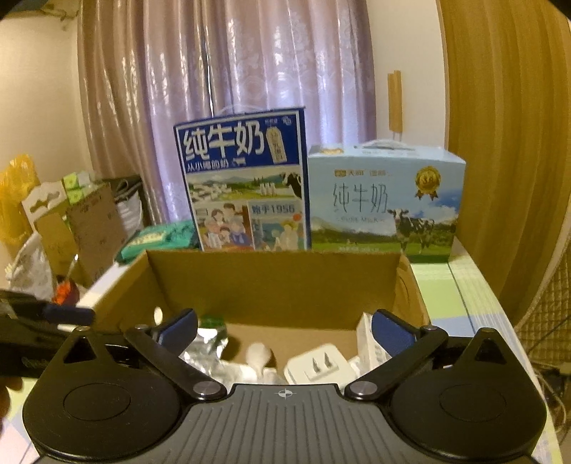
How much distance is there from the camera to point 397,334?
0.102m

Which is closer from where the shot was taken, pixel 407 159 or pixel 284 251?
pixel 284 251

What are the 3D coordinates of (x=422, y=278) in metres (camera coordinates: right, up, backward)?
(0.242, -0.057, -0.427)

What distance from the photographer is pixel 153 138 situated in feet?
4.396

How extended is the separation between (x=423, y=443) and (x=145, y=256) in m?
0.365

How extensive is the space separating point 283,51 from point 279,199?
108.2cm

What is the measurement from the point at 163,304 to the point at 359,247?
345mm

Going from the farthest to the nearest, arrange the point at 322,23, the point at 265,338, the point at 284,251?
the point at 322,23 > the point at 265,338 > the point at 284,251

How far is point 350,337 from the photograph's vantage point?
34.0cm

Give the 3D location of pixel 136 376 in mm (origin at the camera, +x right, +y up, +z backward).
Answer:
(-38, -33, -55)

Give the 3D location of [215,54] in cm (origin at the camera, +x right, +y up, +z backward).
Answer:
(-35.5, 98.7, -107.8)

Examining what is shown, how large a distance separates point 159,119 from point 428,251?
4.879ft

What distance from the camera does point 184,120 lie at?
4.238ft

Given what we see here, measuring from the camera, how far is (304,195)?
441mm

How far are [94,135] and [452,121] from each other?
1.985 meters

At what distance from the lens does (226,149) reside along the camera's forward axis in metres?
0.418

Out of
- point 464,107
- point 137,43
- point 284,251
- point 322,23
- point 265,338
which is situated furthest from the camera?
point 137,43

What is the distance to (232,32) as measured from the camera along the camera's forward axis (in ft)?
3.341

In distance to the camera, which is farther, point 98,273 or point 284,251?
point 98,273

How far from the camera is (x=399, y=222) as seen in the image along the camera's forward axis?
0.430 meters

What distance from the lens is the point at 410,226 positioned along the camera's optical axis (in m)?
0.430

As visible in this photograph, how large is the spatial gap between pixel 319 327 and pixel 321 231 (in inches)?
7.08

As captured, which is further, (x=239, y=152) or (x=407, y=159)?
(x=239, y=152)
